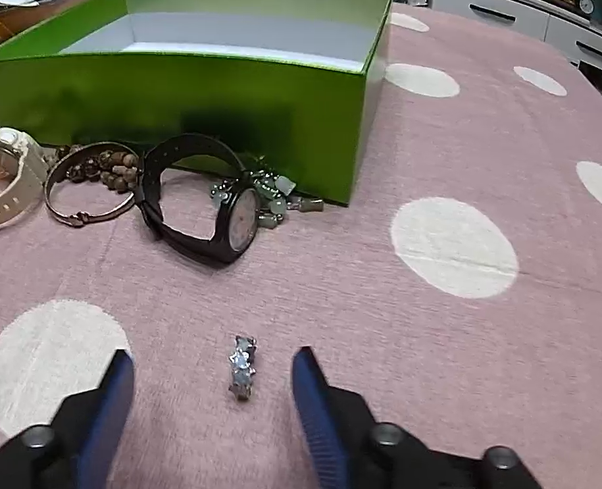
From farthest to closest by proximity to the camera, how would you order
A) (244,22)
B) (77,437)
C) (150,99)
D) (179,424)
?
(244,22) > (150,99) > (179,424) > (77,437)

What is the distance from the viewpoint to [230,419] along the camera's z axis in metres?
0.13

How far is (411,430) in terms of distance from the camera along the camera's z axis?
0.13m

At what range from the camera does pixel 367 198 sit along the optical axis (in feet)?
0.72

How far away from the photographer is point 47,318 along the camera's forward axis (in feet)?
0.50

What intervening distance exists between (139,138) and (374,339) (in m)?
0.17

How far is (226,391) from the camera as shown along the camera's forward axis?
0.461 feet

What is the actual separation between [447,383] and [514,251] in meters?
0.09

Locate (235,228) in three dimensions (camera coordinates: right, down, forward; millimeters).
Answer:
(-28, -7, 173)

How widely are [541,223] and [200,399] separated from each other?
213 mm

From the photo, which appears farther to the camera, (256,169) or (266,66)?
(256,169)

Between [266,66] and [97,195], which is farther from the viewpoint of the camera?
[97,195]

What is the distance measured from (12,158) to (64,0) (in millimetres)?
359

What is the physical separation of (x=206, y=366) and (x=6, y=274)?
12.0cm

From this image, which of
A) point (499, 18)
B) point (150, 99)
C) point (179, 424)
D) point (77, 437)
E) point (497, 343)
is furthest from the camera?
point (499, 18)

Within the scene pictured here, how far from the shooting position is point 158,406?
0.13m

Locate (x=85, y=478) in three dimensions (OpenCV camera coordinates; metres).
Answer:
(-0.041, 0.048, 0.063)

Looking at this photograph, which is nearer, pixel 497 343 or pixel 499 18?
pixel 497 343

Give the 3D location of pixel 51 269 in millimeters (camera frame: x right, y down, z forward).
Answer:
(-121, 12, 171)

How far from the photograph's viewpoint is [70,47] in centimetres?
29.6

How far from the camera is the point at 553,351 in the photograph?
0.521ft

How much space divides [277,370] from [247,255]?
6.0 cm

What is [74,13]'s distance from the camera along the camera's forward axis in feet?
0.93
